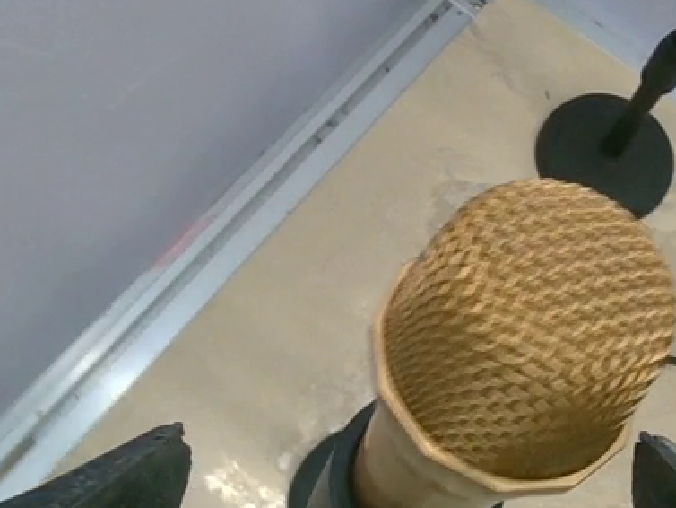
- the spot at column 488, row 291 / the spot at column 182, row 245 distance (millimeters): 496
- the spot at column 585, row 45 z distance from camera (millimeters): 633
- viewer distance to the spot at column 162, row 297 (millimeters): 565
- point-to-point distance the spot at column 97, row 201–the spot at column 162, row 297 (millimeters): 94
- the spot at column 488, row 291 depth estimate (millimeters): 110
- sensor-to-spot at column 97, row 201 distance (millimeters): 497
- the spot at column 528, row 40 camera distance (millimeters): 633
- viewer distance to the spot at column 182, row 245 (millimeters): 587
